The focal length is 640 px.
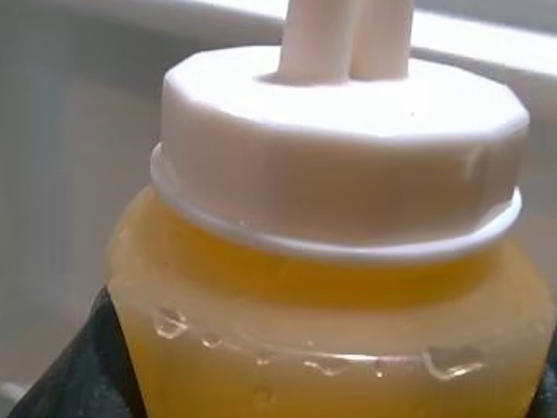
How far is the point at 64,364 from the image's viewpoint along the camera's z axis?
63 millimetres

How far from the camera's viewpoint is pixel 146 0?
0.585ft

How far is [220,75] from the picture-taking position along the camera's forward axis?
0.065 meters

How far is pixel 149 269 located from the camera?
2.50 inches

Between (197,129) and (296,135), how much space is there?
1.0cm

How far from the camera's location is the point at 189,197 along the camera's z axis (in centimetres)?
6.2

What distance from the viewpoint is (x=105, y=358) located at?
62 millimetres

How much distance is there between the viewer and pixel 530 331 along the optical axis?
0.062 meters

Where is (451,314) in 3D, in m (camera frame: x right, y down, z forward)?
(0.016, 0.010, 0.061)

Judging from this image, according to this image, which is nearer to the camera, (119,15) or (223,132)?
(223,132)

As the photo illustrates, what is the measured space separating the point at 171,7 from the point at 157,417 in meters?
0.138

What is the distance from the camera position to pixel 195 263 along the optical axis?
0.062 m

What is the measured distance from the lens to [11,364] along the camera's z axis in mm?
309

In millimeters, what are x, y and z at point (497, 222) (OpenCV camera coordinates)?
(21, 1, 63)

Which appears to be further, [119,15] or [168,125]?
[119,15]

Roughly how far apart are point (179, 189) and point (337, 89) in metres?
0.018

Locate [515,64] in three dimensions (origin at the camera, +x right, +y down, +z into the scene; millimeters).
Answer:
(50, -30, 138)

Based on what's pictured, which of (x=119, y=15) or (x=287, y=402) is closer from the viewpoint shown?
(x=287, y=402)
